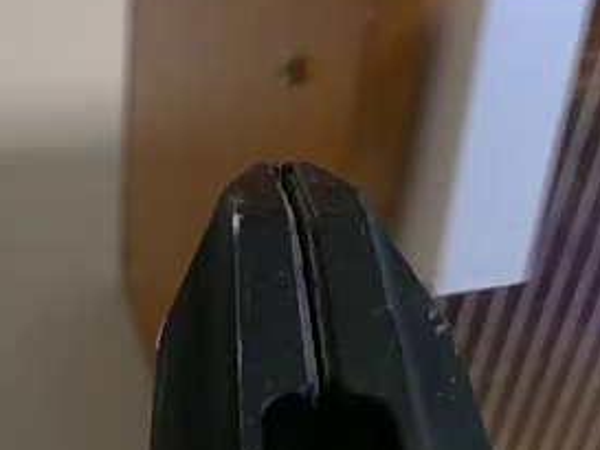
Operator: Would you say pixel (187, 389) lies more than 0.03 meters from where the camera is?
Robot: Yep.
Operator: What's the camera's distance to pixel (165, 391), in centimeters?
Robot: 7.2 centimeters.
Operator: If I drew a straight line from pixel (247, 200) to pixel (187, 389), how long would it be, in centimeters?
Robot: 2.3 centimeters.
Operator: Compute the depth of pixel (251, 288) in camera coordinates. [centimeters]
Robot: 7.6 centimeters.
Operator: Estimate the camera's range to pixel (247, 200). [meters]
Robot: 0.087 meters.
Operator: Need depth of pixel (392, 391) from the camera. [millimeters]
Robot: 69 millimeters.
